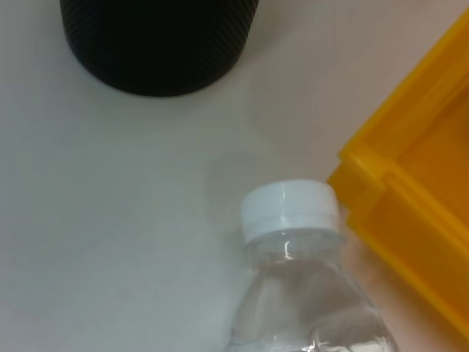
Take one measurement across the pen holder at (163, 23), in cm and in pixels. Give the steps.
True size ≈ 7.2 cm
Edge pixels: (63, 24), (251, 24)
Size in pixels = 251 - 63 = 188 px
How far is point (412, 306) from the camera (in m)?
0.23
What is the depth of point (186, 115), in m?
0.25
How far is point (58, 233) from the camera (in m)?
0.23
